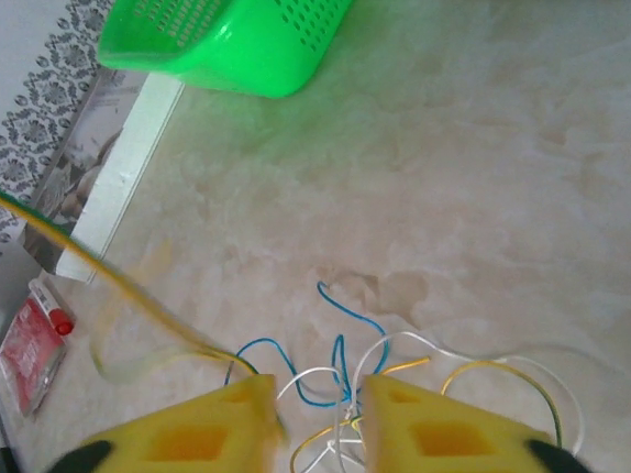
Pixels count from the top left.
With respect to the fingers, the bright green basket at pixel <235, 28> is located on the left.
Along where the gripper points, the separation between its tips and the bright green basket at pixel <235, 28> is 21.8 centimeters.
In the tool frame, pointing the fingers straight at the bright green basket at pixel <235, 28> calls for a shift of 4.9 centimeters to the left and 7.1 centimeters up.
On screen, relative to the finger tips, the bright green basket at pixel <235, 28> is higher.
